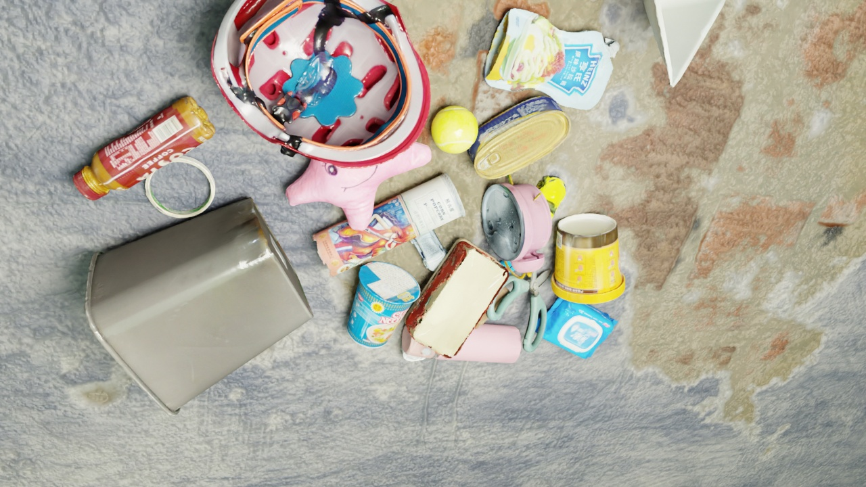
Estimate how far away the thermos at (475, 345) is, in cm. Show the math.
Edges: (401, 341), (521, 343)
Real size across the line of sight ≈ 20.4 cm
Size in the image = √((521 − 401)² + (343 − 341)²) = 120 px
Focal length ≈ 620 px
Depth = focal length × real size ÷ size in the image = 620 × 20.4 ÷ 120 = 105.4 cm
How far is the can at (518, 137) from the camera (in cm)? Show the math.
Edges: (473, 167), (566, 116)
Real size across the line of sight ≈ 15.2 cm
Size in the image = √((566 − 473)² + (167 − 116)²) = 106 px
Depth = focal length × real size ÷ size in the image = 620 × 15.2 ÷ 106 = 88.9 cm
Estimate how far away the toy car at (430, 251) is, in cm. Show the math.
Edges: (415, 237), (434, 270)
Real size across the line of sight ≈ 5.9 cm
Size in the image = √((434 − 415)² + (270 − 237)²) = 38 px
Depth = focal length × real size ÷ size in the image = 620 × 5.9 ÷ 38 = 96.3 cm
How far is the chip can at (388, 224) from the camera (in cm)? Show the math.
Edges: (319, 256), (457, 192)
Real size across the line of sight ≈ 22.2 cm
Size in the image = √((457 − 319)² + (256 − 192)²) = 152 px
Depth = focal length × real size ÷ size in the image = 620 × 22.2 ÷ 152 = 90.6 cm
